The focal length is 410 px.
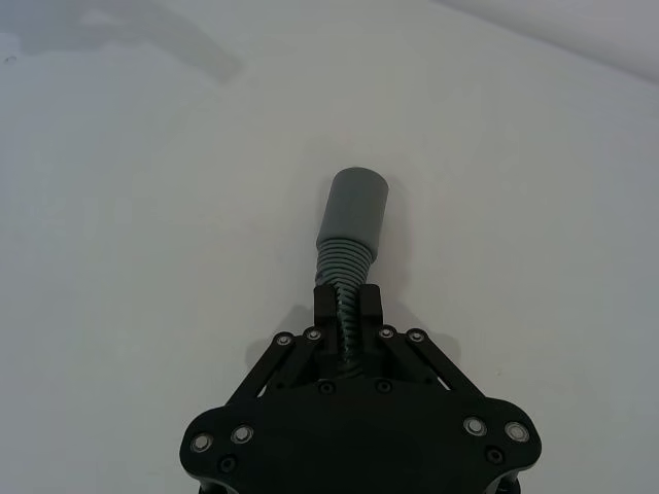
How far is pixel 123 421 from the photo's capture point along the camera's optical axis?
6.08 inches

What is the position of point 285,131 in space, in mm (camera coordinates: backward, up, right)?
(-206, 59, -23)

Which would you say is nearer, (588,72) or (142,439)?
(142,439)

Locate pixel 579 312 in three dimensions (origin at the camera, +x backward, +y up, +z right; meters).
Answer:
(-0.160, -0.026, 0.099)

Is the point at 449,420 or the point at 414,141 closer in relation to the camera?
the point at 449,420

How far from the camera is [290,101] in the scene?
0.215m

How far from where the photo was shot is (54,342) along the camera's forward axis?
169 millimetres

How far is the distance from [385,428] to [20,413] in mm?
148

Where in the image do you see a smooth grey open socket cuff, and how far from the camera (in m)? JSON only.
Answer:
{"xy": [353, 210], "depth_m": 0.169}

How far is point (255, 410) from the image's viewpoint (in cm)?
10.9

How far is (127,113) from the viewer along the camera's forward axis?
0.709 ft

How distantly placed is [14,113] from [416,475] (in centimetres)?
26.5

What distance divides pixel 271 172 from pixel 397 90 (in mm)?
82

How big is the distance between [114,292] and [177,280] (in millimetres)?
28

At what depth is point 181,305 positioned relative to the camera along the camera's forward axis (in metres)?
0.172

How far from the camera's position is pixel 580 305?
161 mm

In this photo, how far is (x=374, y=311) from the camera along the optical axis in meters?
0.155
